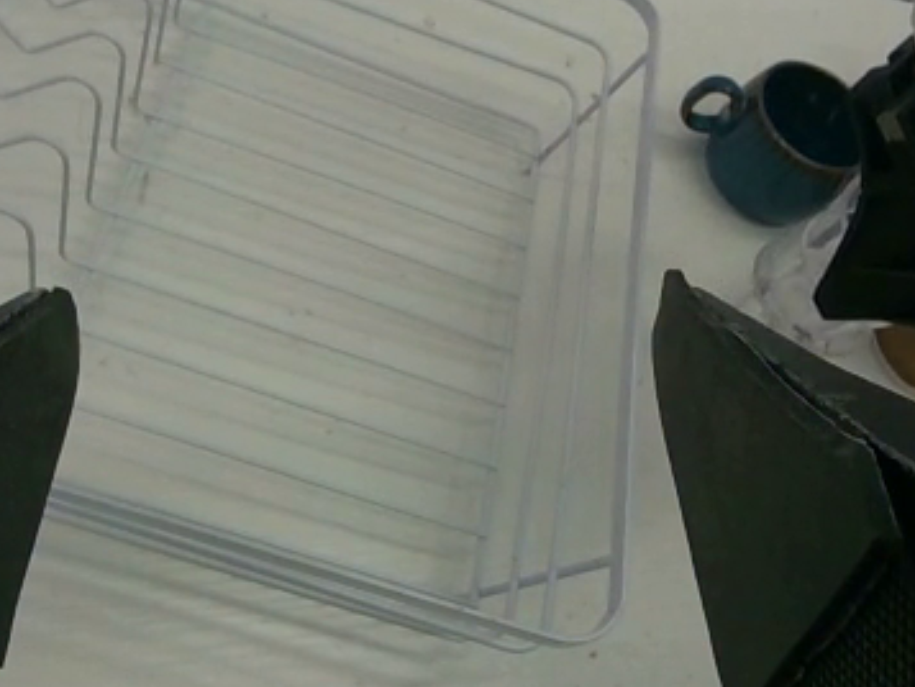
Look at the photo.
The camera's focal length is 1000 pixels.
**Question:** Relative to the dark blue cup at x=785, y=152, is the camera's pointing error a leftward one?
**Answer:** yes

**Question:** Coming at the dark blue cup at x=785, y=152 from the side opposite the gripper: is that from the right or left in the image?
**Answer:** right

